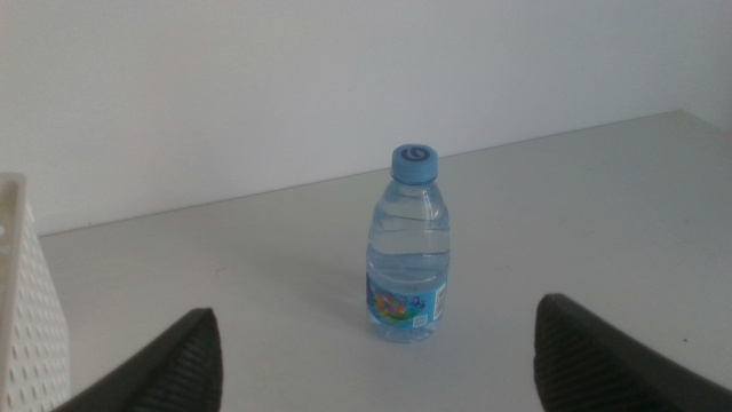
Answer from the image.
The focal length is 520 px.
**Question:** What is the lateral distance, with direction, from the gripper tips to the blue cap in cm? Return JSON. Use signs: + is left.
**Answer:** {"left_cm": -2.8}

**Question:** Does the bottle lie left or right of the jaws? Return JSON.
**Answer:** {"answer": "right"}

**Question:** Distance the end effector must still advance to draw level with the bottle in cm? Return JSON.
**Answer:** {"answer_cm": 21.9}

